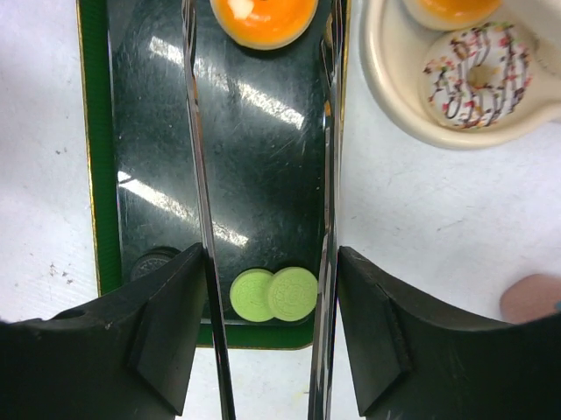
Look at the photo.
1. If the picture were mirrored top-to-bottom, would the green macaron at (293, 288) then sit nearer the bottom edge than the white sprinkled donut?
A. yes
B. no
B
2. Suppose the white sprinkled donut was accidentally set down in the green macaron's spot. To return it, should it go left or right in this view?
A. right
B. left
A
3. In a coordinate system for this image where y increases upward, would the green macaron get a lower y value than the white sprinkled donut?
A. no
B. yes
B
4. If the camera pans right, will the white sprinkled donut drift toward the middle of the frame?
A. yes
B. no
A
